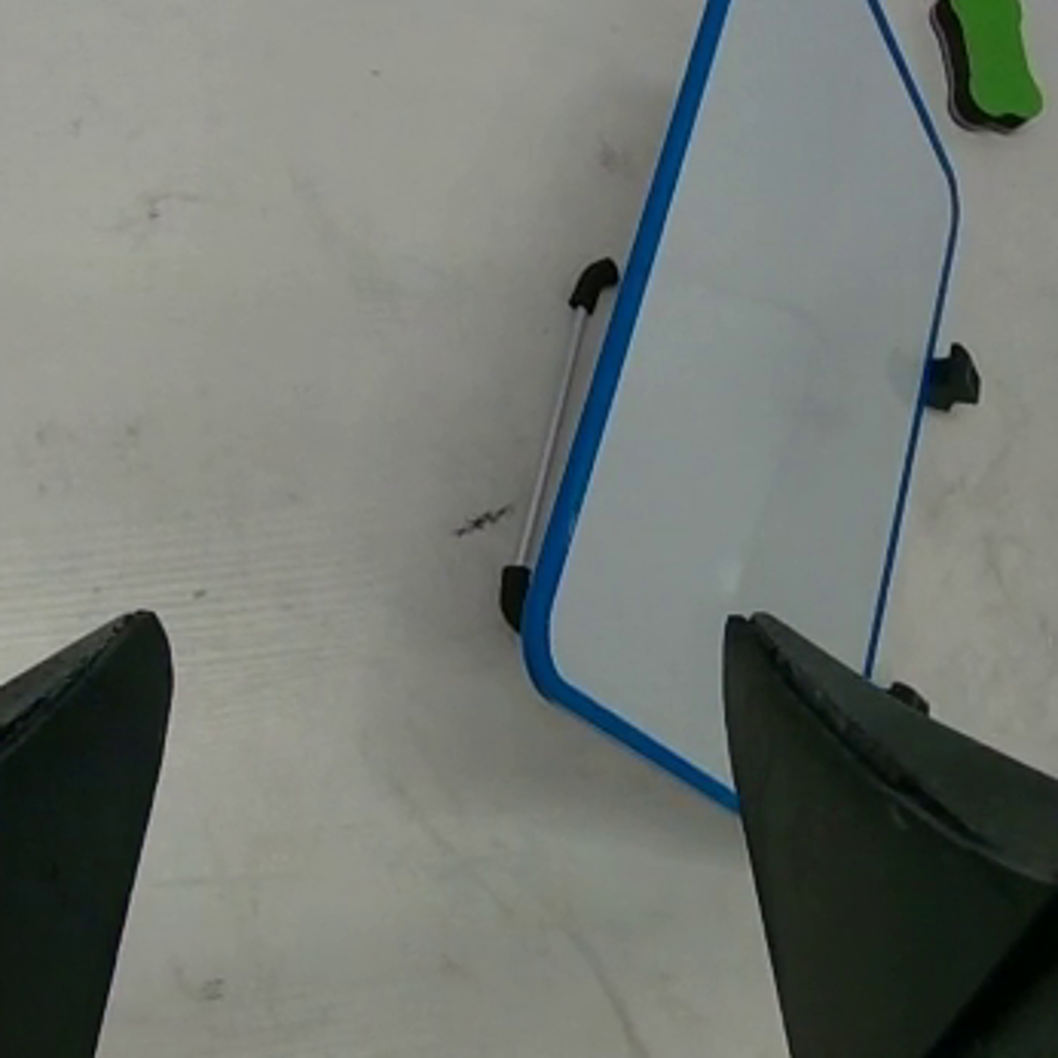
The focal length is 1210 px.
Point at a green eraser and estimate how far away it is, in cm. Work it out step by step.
Position in the image: (995, 93)
Edge pixels: (947, 63), (1022, 47)
Span in the image = sqrt((1022 - 947)^2 + (63 - 47)^2) = 77 px
Actual span: about 3.8 cm
Distance from the camera = focal length * actual span / span in the image = 1210 * 3.8 / 77 = 59.7 cm
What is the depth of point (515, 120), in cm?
50.3
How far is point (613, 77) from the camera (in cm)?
52.2
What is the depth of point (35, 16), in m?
0.458
